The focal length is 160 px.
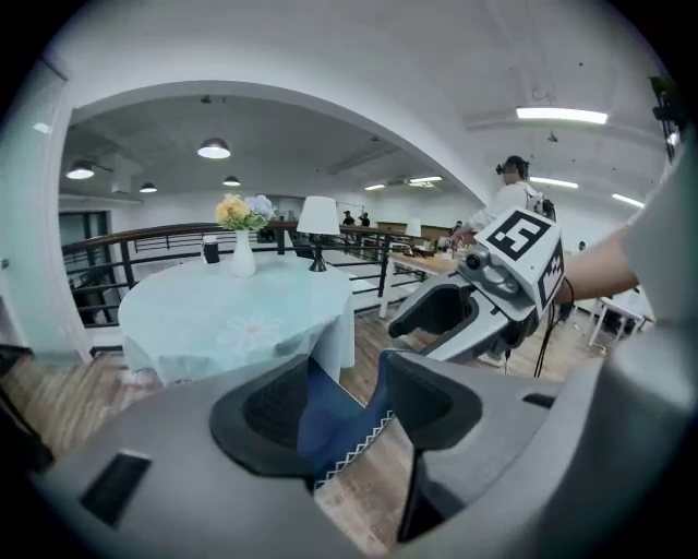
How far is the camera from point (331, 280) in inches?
28.88

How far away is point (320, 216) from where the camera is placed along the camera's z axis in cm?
74.2

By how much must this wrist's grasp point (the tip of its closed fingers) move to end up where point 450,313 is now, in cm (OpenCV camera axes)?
(13.0, -0.4, 8.4)

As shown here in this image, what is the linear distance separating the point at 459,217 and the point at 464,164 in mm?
2708

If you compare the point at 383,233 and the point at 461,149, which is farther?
the point at 461,149

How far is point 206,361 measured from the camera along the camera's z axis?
0.245 metres

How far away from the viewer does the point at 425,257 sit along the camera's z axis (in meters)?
1.657

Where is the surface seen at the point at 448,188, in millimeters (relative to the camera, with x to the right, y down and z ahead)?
(3583, -3106, 4835)

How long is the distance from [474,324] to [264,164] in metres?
6.040

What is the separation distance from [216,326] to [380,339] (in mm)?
1417

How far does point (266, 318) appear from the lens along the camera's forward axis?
1.282ft

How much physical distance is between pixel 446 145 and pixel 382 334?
10.296 feet

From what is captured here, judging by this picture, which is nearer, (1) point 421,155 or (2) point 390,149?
(1) point 421,155

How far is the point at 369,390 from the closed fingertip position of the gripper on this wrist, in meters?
1.114

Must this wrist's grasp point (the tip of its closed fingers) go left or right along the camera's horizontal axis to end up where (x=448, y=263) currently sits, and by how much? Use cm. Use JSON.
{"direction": "right", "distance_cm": 99.1}

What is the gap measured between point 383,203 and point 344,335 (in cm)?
710.2

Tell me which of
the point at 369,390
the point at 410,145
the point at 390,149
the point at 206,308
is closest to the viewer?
the point at 206,308

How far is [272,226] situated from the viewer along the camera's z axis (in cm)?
124.7

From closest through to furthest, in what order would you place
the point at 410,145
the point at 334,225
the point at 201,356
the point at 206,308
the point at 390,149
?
the point at 201,356, the point at 206,308, the point at 334,225, the point at 410,145, the point at 390,149

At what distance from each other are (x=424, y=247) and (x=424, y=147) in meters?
1.473

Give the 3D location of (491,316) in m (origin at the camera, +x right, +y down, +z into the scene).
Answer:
(0.130, 0.036, 0.118)

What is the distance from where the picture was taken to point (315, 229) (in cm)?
74.4

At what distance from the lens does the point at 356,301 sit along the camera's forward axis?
2.038 meters

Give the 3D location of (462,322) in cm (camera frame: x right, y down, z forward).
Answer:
(10.8, 4.3, 13.2)

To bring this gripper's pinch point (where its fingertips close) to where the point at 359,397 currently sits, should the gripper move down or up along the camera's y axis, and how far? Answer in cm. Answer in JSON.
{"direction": "down", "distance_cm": 71.7}

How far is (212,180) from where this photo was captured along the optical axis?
3.622 metres

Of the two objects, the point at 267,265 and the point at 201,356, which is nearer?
the point at 201,356
